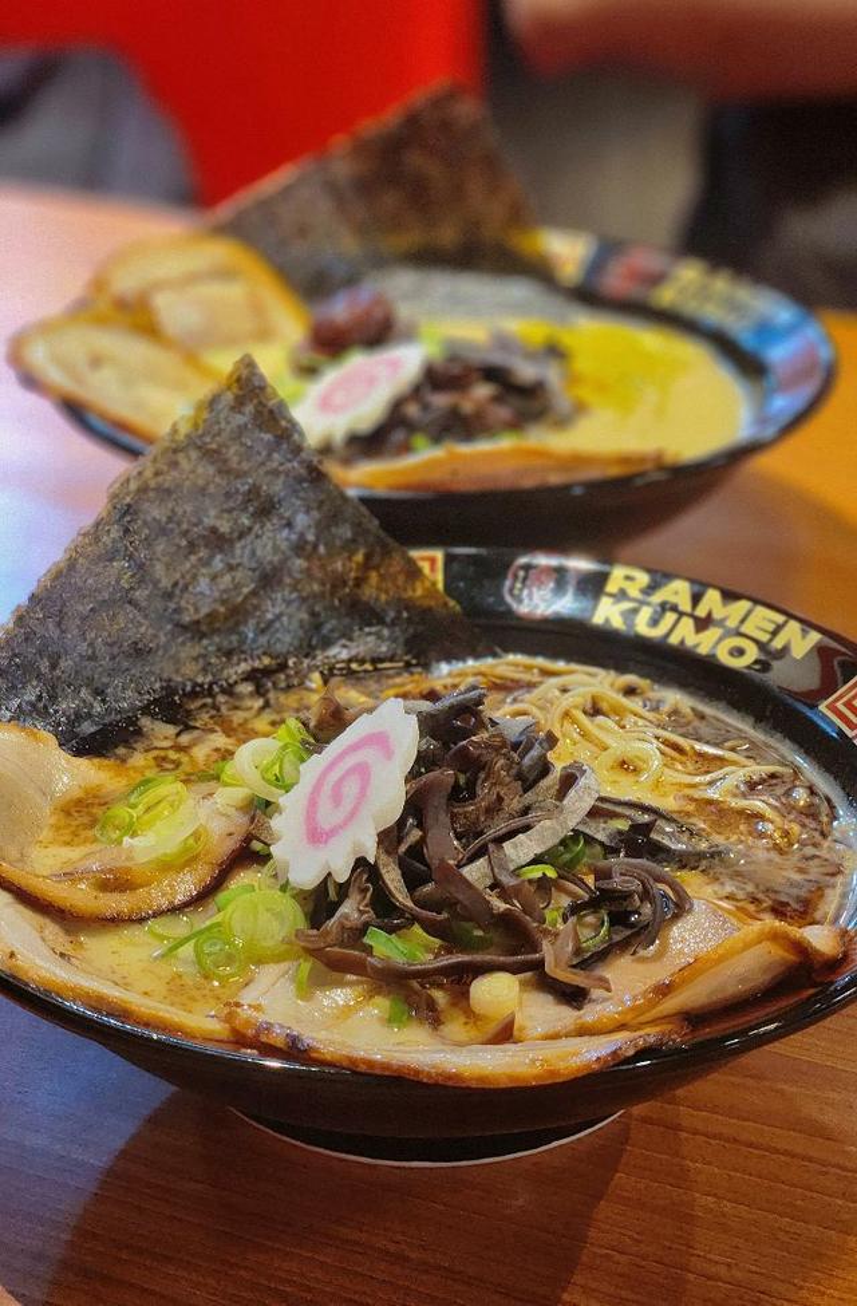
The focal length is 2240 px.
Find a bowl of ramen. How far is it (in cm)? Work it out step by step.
Position in the image: (445, 344)
Endpoints: (23, 331), (820, 391)
Size in pixels = √((820 - 23)² + (391 - 331)²) = 799 px
True size ≈ 25.6 cm
Depth = focal length · true size / size in pixels = 2240 · 25.6 / 799 = 71.8 cm
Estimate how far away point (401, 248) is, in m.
0.819
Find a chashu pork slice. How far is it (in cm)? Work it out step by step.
Position in the image: (544, 1013)
Endpoints: (244, 1040), (838, 954)
Size in pixels = √((838 - 244)² + (1040 - 954)²) = 600 px
True size ≈ 10.2 cm
Depth = focal length · true size / size in pixels = 2240 · 10.2 / 600 = 38.1 cm
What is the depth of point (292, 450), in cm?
49.0
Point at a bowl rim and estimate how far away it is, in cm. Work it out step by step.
Position in the image: (642, 307)
Endpoints: (85, 430), (824, 328)
Size in pixels = √((824 - 85)² + (430 - 328)²) = 746 px
True size ≈ 24.2 cm
Depth = focal length · true size / size in pixels = 2240 · 24.2 / 746 = 72.7 cm
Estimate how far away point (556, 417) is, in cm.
67.3
